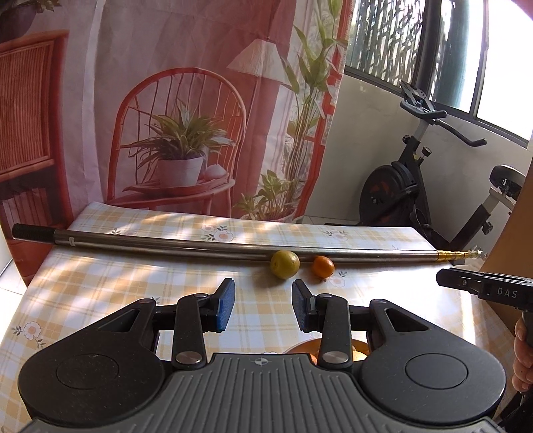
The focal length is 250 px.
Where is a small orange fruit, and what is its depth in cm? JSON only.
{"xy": [322, 268], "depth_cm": 41.2}
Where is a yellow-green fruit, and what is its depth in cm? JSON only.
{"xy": [283, 262], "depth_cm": 39.0}
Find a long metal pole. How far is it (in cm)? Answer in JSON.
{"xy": [69, 238], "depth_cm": 34.3}
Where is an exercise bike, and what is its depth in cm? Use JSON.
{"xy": [393, 199], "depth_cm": 123.8}
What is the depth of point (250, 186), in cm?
91.6
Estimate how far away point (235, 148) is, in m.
0.77
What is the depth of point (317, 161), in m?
1.10
